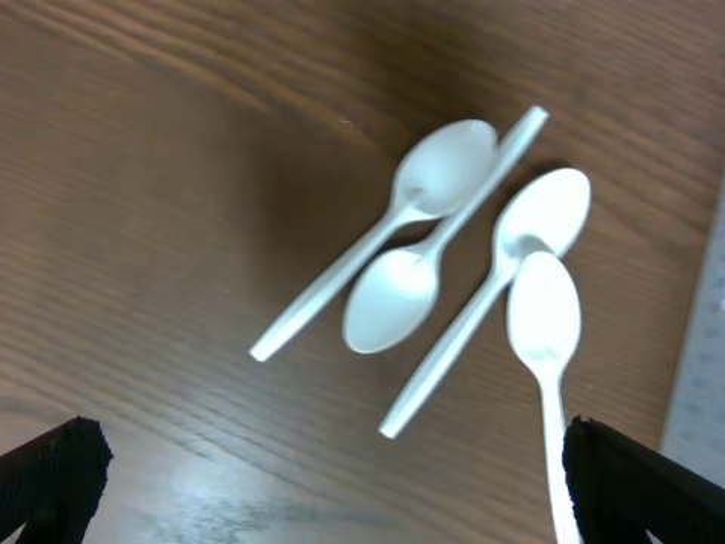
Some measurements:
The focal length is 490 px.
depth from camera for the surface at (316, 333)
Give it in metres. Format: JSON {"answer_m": 0.254}
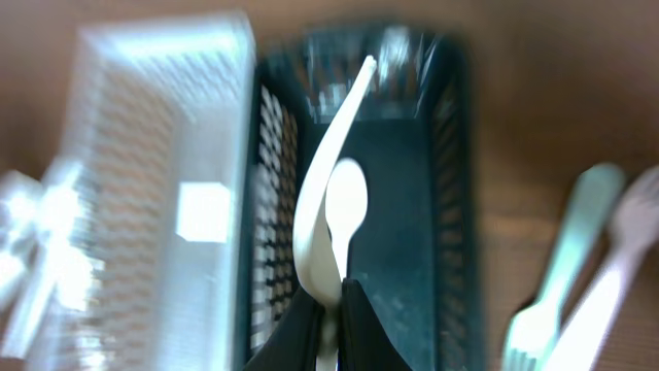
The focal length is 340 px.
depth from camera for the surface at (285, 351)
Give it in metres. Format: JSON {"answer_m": 0.061}
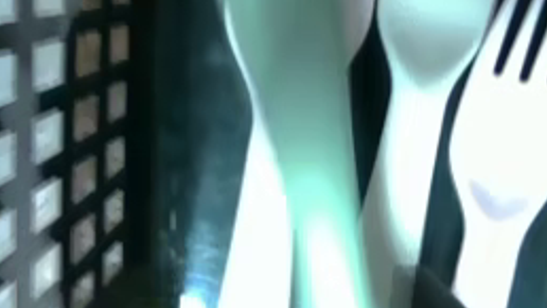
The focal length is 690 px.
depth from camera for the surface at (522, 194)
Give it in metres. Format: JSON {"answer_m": 0.156}
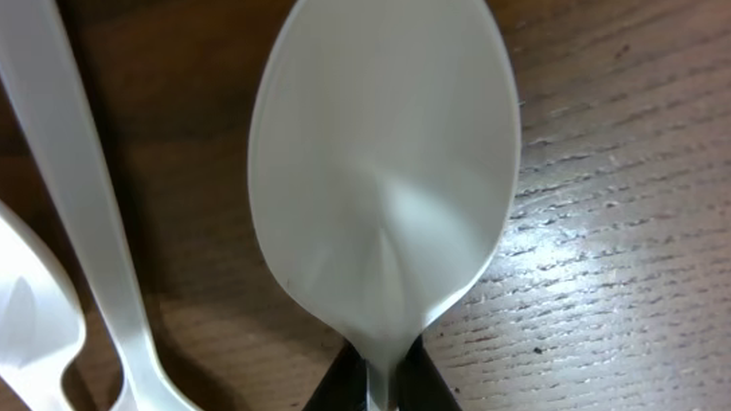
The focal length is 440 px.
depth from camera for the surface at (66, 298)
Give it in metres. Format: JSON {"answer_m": 0.081}
